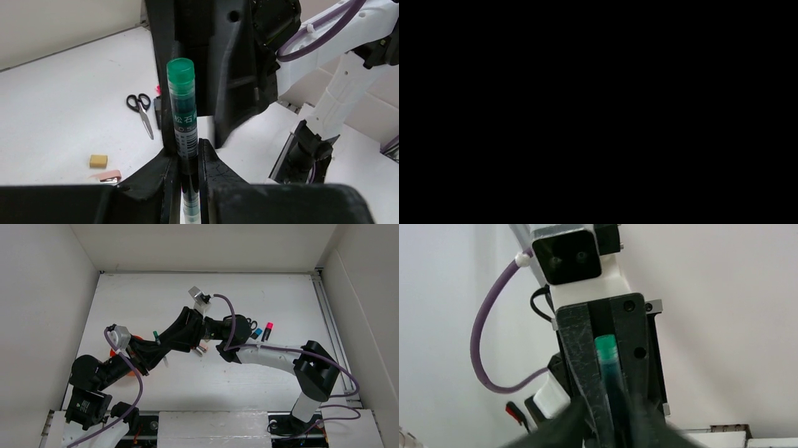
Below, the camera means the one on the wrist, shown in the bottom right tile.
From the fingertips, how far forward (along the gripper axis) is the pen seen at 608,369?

0.7 centimetres

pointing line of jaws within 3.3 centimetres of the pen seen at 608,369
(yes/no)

yes

